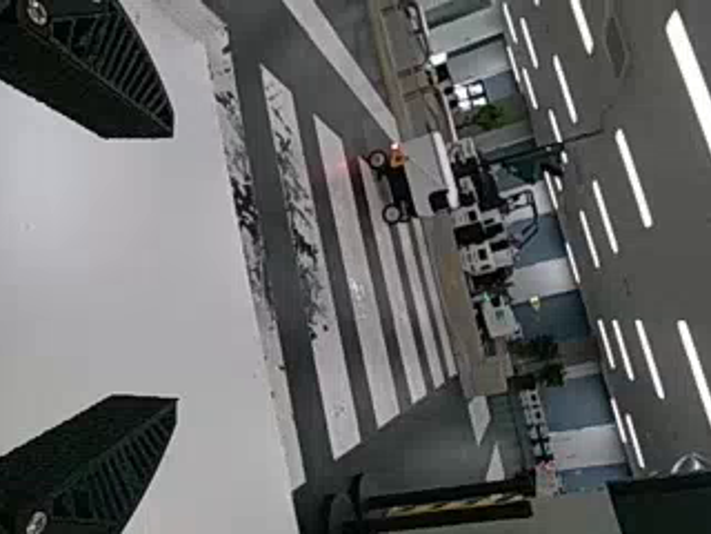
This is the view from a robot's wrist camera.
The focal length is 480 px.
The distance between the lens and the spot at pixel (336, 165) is 145.9 inches.
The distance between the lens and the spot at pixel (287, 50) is 132.4 inches.
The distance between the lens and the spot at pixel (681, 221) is 187.8 inches.
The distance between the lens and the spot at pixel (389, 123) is 248.1 inches.
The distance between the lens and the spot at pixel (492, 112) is 578.3 inches.
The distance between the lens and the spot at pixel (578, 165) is 357.4 inches.
